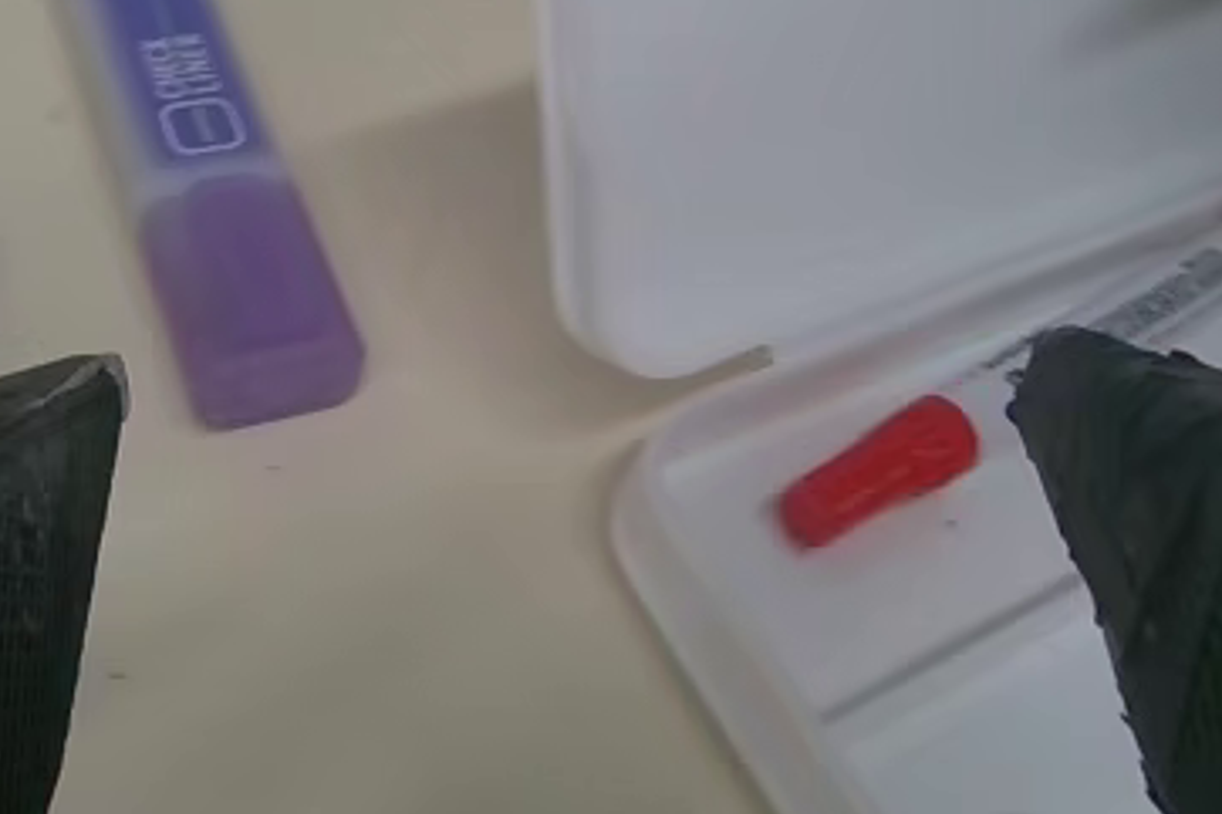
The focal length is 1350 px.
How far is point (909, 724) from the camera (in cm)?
19.1
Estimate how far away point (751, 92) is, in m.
0.207
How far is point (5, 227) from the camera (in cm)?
22.8
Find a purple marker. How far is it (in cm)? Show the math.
Position in the image: (207, 160)
Edges: (119, 186), (267, 138)
Apparent size = sqrt((267 - 119)**2 + (186 - 138)**2) = 156 px
Actual size ~ 2.5 cm
Distance = focal length * actual size / apparent size = 1350 * 2.5 / 156 = 21.6 cm
